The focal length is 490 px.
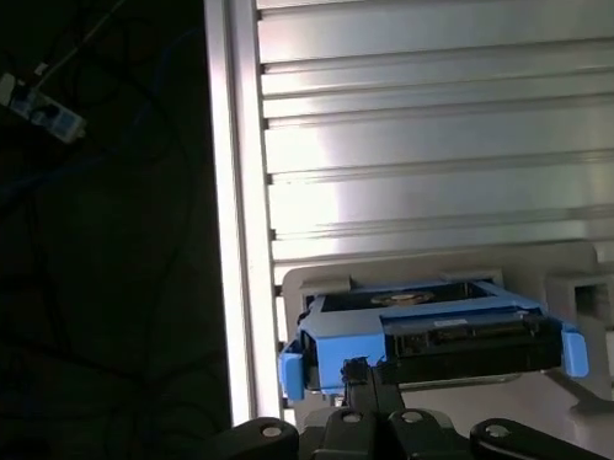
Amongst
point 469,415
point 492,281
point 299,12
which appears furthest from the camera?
point 299,12

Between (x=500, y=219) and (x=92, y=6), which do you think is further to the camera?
(x=92, y=6)

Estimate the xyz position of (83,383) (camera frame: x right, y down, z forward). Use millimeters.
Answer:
(-529, 362, 1198)

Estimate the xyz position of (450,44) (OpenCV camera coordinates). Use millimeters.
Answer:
(101, -131, 331)

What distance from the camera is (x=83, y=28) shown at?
1187 millimetres

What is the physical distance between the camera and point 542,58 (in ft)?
1.068

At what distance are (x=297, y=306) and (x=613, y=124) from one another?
0.254 metres

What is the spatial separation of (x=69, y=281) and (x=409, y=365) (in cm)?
117.3

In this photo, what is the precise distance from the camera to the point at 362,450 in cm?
9.8

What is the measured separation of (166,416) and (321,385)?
1128 mm

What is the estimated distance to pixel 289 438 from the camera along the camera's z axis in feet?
0.352

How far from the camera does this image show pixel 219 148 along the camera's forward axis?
346 mm

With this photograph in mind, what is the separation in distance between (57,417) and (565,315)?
1246 mm

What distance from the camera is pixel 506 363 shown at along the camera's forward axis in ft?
0.602

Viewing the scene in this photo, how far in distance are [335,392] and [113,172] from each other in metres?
1.121

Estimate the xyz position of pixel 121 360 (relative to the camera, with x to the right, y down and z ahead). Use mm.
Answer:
(-438, 309, 1190)

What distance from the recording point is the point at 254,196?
1.134 ft

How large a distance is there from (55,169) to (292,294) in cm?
105.8

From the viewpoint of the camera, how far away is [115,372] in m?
1.192

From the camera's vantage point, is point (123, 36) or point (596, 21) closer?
point (596, 21)

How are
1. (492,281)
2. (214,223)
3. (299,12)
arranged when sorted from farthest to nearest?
(214,223)
(299,12)
(492,281)

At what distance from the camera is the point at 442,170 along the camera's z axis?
1.094ft

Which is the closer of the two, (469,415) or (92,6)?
(469,415)
